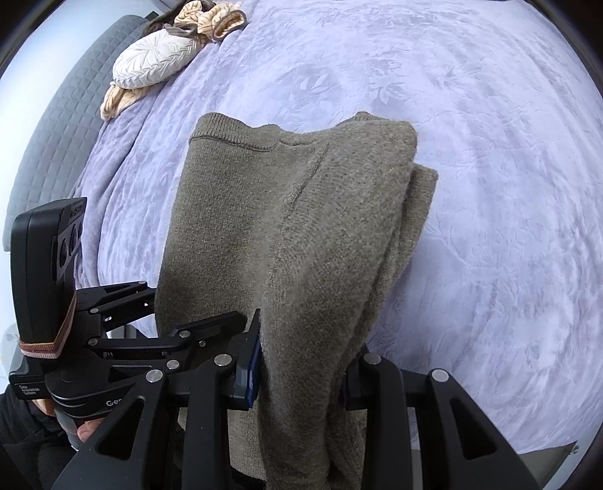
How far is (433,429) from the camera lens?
4.7 centimetres

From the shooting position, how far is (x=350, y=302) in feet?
0.239

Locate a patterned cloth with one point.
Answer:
(211, 16)

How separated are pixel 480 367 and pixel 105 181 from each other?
3.164 feet

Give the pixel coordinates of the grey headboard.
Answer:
(48,124)

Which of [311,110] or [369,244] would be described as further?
[311,110]

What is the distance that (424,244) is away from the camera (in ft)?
0.640

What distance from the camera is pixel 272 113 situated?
0.307m

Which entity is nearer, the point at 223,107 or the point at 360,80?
the point at 360,80

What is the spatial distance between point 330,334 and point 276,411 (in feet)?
0.135

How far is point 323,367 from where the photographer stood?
7.3 centimetres

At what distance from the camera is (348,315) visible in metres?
0.073

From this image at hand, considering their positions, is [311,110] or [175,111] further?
[175,111]

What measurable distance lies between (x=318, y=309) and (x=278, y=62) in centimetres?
45.5

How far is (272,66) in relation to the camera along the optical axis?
0.325 metres

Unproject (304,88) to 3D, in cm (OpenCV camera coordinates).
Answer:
(1.3, -26.0, 28.8)

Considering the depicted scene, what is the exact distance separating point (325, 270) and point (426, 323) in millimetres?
165

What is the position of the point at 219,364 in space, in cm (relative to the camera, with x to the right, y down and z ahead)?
(-2.8, 4.0, 7.7)

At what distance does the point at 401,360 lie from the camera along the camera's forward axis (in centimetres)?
18.9
